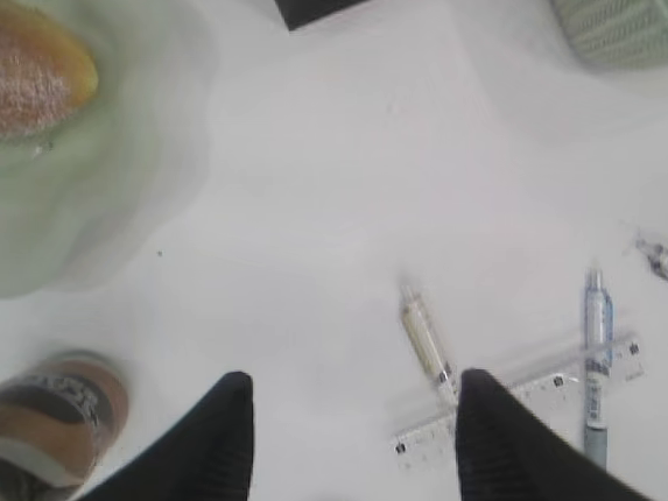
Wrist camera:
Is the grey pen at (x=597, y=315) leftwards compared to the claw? no
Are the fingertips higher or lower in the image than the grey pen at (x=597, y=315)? lower
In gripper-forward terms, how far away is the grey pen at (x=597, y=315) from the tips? 20.2 cm
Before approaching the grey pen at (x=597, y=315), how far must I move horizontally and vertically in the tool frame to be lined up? right by 14.3 cm and down by 7.8 cm
